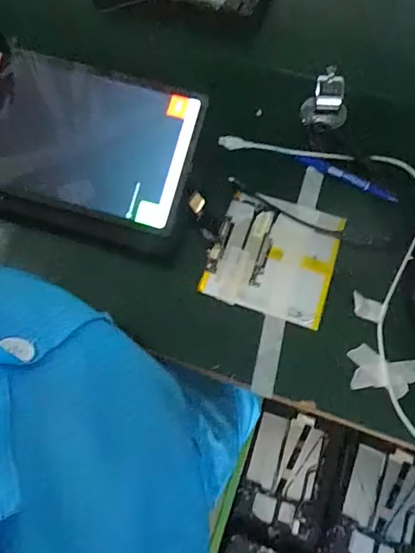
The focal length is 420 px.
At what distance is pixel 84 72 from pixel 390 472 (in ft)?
2.813

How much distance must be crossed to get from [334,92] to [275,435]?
0.681 metres

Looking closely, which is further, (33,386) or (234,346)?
(234,346)

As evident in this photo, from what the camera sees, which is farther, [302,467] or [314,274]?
[302,467]

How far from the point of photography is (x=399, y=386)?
37.9 cm

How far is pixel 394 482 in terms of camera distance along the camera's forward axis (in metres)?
0.810

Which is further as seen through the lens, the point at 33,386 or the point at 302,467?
the point at 302,467

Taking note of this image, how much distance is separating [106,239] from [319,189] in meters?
0.238

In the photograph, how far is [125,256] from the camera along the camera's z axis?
0.445 meters

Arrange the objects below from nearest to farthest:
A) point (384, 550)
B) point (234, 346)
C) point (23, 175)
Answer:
point (234, 346) → point (23, 175) → point (384, 550)

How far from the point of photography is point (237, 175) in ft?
1.528

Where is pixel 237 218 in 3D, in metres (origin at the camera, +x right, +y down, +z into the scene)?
(0.033, -0.063, 0.449)

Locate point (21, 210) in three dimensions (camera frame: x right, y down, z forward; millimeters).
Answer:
(-196, -71, 459)

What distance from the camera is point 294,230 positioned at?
44.2 centimetres

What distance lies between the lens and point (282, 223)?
447mm

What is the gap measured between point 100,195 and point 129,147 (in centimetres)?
5.7

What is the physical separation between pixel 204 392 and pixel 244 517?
1.438 ft

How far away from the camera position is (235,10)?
557 mm

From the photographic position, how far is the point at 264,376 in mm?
395

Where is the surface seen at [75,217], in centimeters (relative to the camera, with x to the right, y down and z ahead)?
(-13.7, -6.3, 44.8)

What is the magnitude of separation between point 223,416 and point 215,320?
182 millimetres

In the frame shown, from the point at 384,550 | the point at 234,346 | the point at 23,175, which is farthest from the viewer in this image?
the point at 384,550

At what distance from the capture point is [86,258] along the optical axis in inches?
18.13
